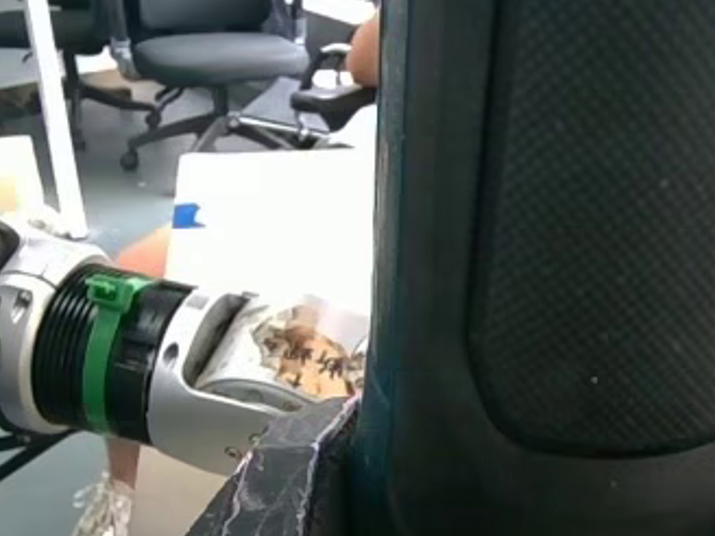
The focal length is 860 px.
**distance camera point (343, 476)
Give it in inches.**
3.1 inches

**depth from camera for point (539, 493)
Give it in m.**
0.062 metres

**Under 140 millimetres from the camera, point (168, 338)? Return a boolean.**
False

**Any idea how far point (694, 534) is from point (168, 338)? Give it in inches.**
8.5 inches

